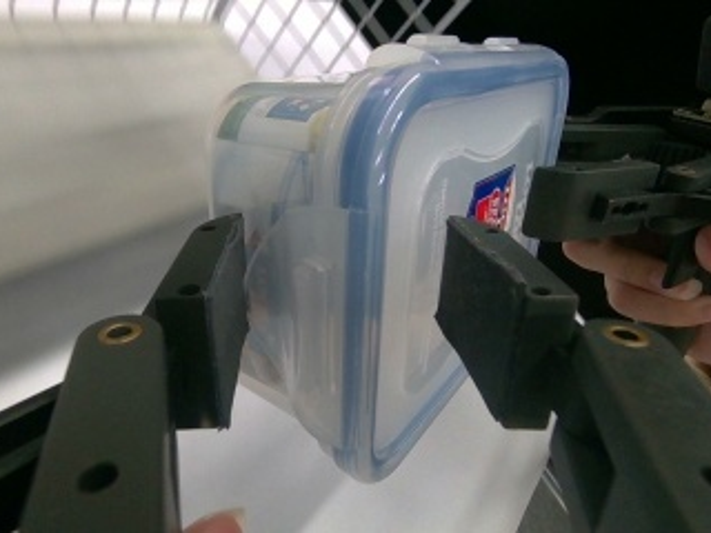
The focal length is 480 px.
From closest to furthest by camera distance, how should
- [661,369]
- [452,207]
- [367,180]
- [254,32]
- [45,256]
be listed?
[661,369]
[367,180]
[452,207]
[45,256]
[254,32]

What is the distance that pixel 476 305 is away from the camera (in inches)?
3.77

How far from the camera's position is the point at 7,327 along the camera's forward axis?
0.676ft

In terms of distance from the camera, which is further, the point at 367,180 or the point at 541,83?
the point at 541,83

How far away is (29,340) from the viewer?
20.9 cm

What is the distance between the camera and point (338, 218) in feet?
0.316

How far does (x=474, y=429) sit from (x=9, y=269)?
12.46 inches

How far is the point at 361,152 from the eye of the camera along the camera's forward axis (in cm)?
9.2

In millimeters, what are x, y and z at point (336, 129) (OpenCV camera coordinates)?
(-4, -27, 94)

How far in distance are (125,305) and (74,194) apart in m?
0.067

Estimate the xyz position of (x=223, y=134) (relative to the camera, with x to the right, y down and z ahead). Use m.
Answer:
(-0.034, -0.034, 0.122)

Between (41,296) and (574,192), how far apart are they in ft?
0.763

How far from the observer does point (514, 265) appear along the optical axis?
89 millimetres

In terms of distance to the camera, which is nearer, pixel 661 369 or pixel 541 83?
pixel 661 369

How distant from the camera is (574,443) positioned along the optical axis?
77mm

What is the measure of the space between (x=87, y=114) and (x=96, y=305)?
12.4cm

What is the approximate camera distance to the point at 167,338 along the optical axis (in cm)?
7.8

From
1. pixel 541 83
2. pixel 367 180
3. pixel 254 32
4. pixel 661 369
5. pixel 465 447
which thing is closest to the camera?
pixel 661 369

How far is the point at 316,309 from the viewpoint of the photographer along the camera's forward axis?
0.107m

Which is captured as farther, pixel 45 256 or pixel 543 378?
pixel 45 256

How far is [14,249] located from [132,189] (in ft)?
0.247

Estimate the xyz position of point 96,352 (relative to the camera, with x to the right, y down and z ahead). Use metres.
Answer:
(-0.037, 0.012, 0.066)
